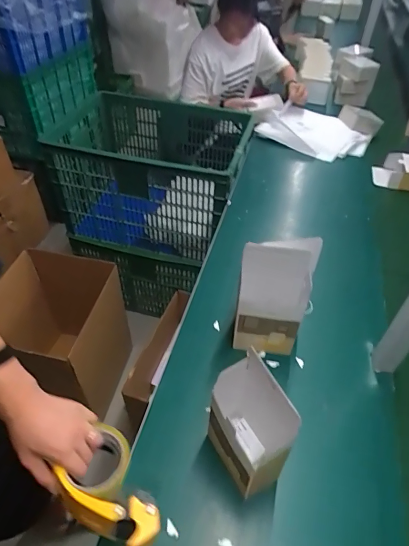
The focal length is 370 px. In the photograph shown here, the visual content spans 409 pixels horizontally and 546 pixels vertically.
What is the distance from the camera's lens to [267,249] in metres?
0.66

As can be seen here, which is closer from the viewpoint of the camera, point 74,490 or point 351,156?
point 74,490

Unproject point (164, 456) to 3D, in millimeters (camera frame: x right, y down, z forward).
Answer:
(-70, 322, 658)

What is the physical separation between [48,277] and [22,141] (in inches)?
29.86

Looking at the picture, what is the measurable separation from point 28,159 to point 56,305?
0.76m

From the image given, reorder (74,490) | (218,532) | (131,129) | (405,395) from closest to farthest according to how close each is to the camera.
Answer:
(74,490) → (218,532) → (405,395) → (131,129)

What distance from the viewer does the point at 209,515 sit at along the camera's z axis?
22.58 inches

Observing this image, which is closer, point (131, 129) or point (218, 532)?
point (218, 532)

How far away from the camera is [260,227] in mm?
1275

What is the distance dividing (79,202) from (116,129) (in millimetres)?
426

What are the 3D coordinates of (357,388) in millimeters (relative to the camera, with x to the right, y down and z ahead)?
(299, 226, 730)

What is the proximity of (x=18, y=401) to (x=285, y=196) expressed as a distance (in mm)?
999

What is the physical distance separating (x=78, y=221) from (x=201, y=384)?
888 mm

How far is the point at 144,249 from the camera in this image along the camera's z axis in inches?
55.35

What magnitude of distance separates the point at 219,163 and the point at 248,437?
110.5cm

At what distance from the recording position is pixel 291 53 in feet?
5.70

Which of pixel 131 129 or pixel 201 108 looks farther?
pixel 131 129

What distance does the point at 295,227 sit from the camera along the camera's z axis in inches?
48.23

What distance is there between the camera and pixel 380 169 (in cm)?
123.8

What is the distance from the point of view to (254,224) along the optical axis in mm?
1280

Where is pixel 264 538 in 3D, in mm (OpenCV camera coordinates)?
(88, 391, 553)

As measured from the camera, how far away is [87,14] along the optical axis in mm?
1660

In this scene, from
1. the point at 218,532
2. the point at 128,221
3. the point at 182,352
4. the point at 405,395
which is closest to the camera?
the point at 218,532
